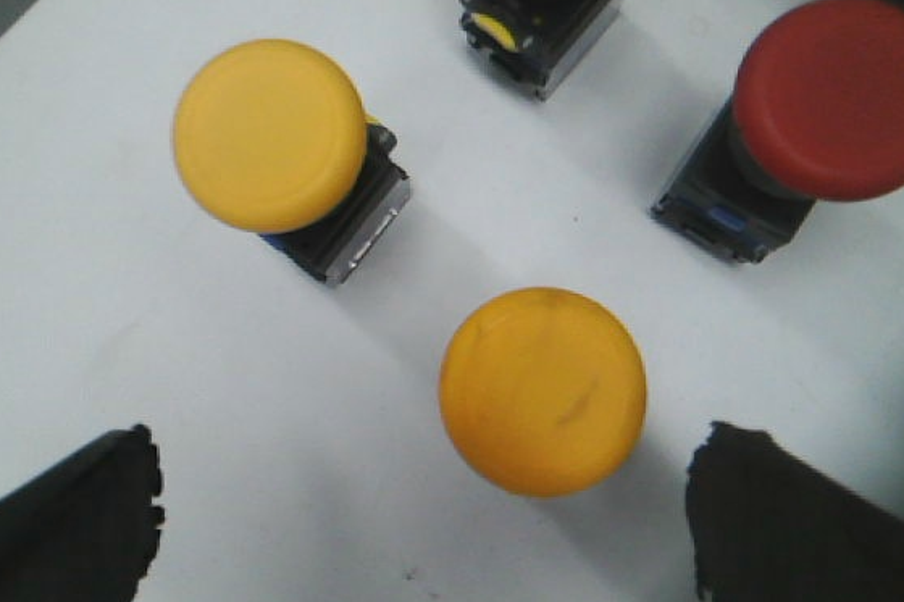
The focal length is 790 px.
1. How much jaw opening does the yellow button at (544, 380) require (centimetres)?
about 3.7 cm
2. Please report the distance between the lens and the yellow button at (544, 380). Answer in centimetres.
about 14.4 cm
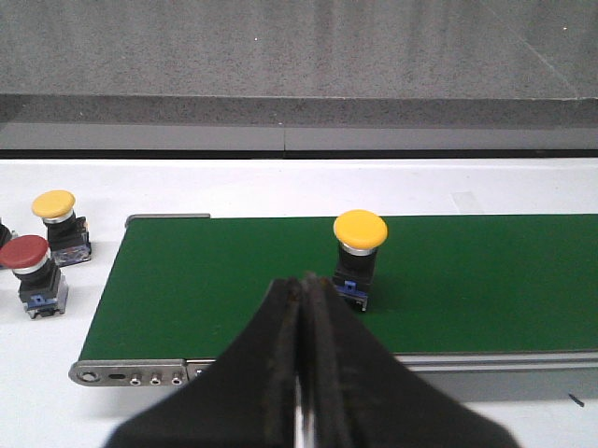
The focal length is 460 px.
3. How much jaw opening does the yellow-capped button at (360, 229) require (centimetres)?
about 3.9 cm
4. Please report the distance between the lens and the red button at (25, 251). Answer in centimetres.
about 39.1 cm
